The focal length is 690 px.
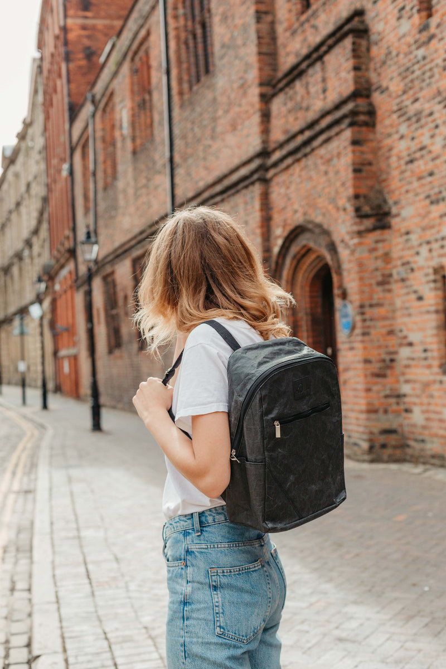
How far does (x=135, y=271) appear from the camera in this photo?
64.5 ft

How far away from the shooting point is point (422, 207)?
26.6ft

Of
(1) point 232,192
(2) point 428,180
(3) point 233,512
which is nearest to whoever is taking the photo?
(3) point 233,512

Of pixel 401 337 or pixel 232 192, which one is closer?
pixel 401 337

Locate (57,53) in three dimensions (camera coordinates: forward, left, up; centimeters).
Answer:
(3016, 722, 1225)

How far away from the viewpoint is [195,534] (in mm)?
1710

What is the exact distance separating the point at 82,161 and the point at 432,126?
66.6ft

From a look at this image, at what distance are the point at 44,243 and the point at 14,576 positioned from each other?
35.1m

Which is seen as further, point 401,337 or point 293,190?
point 293,190

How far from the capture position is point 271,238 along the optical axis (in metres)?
11.5

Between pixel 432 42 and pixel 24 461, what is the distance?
8558 millimetres

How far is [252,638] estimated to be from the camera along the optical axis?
169 centimetres

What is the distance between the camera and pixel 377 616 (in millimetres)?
3881

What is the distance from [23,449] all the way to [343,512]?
27.3 ft

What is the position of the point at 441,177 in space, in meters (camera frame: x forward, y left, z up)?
(7.75, -2.45, 1.76)

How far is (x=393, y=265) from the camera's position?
8.71 metres

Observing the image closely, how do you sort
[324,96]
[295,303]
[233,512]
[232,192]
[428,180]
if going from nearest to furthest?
[233,512] < [295,303] < [428,180] < [324,96] < [232,192]

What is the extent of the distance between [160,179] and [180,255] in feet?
52.0

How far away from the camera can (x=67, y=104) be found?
27.6 m

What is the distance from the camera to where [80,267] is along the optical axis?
2795cm

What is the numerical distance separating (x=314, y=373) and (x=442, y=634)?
8.51 feet

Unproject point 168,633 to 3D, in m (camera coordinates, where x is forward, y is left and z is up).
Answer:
(1.71, 0.14, -0.74)
